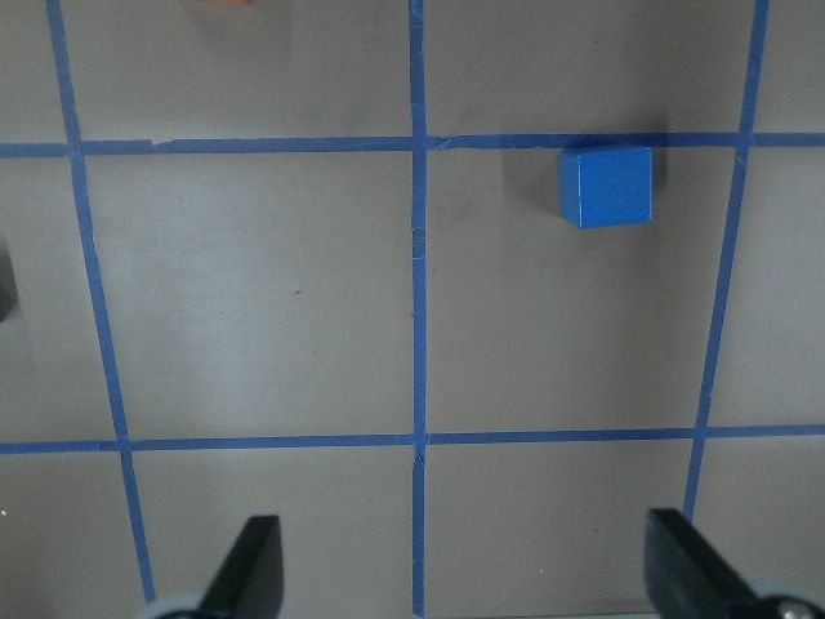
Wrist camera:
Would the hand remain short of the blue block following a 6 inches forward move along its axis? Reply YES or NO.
YES
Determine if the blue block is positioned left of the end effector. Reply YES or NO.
NO
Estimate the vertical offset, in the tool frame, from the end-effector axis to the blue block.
4.5 inches up
